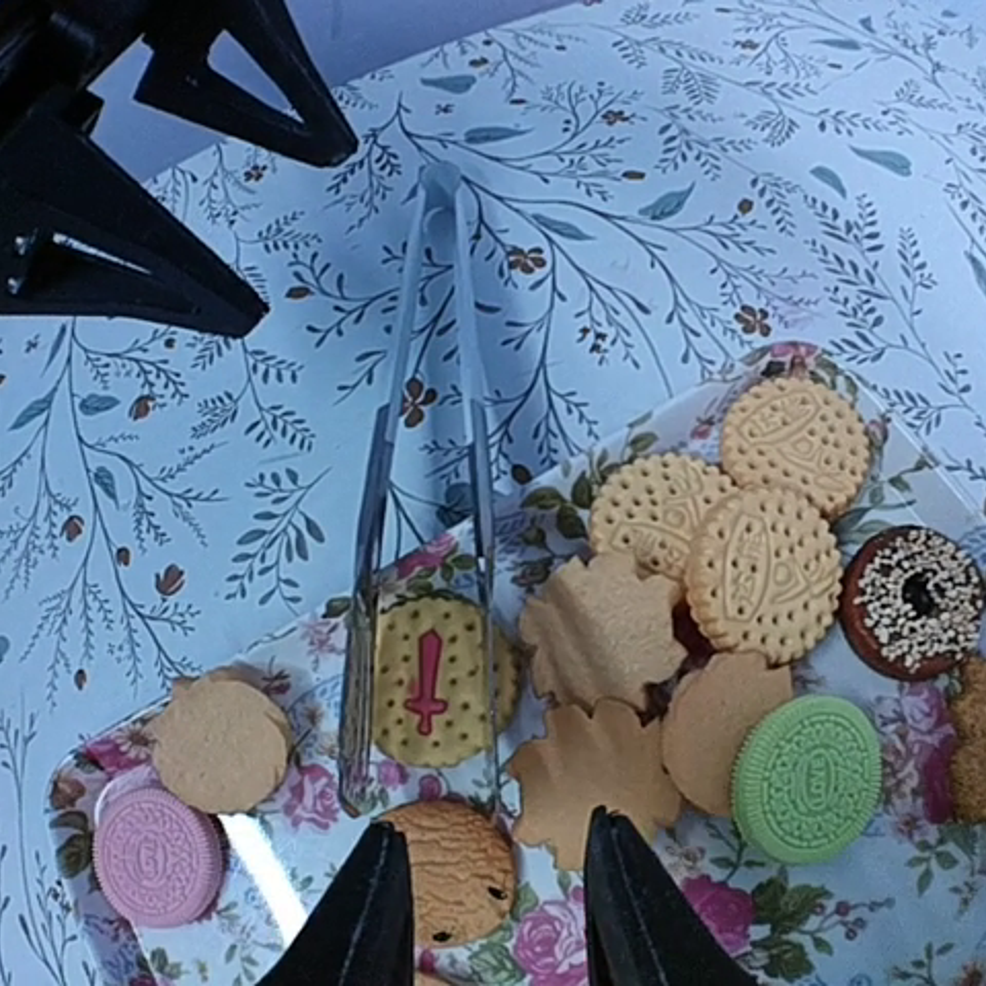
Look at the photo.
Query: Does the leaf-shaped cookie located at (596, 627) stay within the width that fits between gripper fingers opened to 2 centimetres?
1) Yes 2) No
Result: 2
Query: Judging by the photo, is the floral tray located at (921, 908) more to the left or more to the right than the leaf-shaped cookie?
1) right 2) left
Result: 1
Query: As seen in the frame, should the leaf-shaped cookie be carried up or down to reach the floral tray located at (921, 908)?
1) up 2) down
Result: 2
